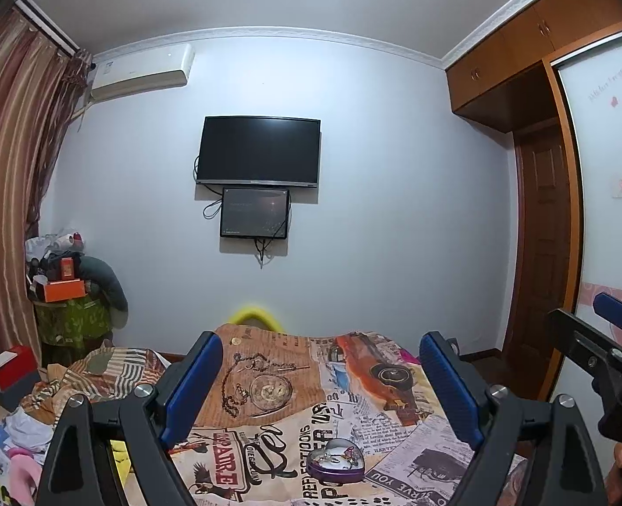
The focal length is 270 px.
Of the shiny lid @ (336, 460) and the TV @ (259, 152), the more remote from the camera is the TV.
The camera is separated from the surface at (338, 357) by 0.95 m.
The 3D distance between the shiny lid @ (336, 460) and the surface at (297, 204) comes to 1.41 m.
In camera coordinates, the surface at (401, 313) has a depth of 1.75 m.
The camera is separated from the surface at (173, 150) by 1.48 m.
